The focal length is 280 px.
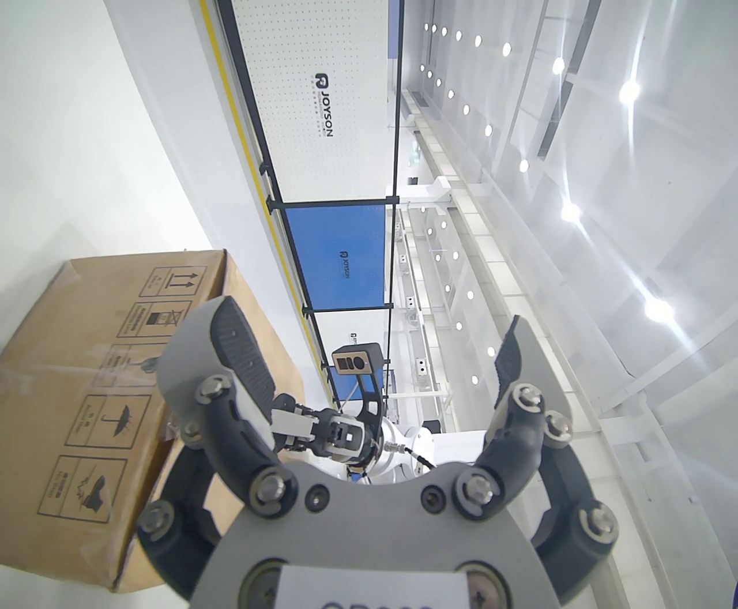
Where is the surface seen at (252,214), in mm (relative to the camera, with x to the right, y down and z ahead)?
(-925, -684, 2049)

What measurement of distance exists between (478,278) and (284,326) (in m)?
4.59

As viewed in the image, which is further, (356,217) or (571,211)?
(571,211)

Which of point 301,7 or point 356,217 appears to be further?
point 356,217

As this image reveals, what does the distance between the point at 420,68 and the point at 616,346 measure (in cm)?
753.4

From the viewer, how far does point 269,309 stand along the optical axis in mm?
2345

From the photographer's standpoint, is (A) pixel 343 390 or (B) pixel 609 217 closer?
(B) pixel 609 217

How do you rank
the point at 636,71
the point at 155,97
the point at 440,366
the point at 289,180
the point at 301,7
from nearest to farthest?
the point at 155,97 → the point at 301,7 → the point at 289,180 → the point at 636,71 → the point at 440,366

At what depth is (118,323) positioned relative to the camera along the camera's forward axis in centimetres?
20.2

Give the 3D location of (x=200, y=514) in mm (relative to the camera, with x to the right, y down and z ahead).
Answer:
(-47, 56, 70)

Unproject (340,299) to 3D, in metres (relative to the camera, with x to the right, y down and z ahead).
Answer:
(-0.418, -0.080, 3.381)

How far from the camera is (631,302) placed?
11.299 ft

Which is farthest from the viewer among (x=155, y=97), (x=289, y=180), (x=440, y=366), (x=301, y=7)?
(x=440, y=366)

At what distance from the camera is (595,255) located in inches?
153.07

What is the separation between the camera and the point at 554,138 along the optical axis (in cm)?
426.7

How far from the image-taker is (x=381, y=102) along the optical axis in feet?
6.25

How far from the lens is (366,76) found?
178.1cm

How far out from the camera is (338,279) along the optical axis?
3157 mm

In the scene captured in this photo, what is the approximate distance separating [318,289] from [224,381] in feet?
10.63

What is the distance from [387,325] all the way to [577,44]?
4.71 metres

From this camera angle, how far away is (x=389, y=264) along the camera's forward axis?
9.979ft

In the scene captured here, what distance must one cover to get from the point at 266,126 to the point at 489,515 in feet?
8.19

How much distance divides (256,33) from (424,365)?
5.97 metres
